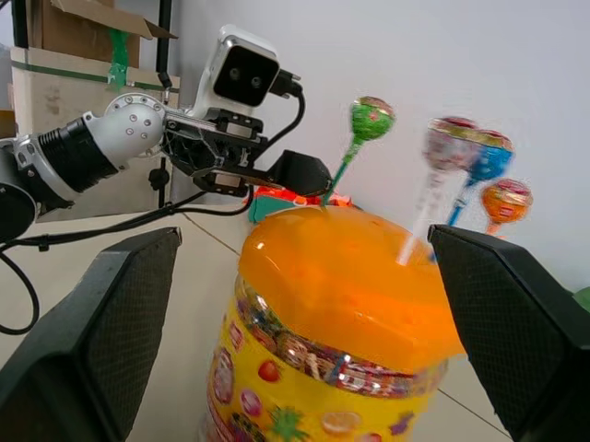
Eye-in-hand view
Of the two, the spot at pixel [105, 49] and the spot at pixel [292, 401], the one nearest the camera is the spot at pixel [292, 401].
Depth comparison of the spot at pixel [383, 358] and the spot at pixel [34, 215]: the farther is the spot at pixel [34, 215].
Of the spot at pixel [480, 355] and the spot at pixel [206, 159], the shallower in depth is the spot at pixel [480, 355].
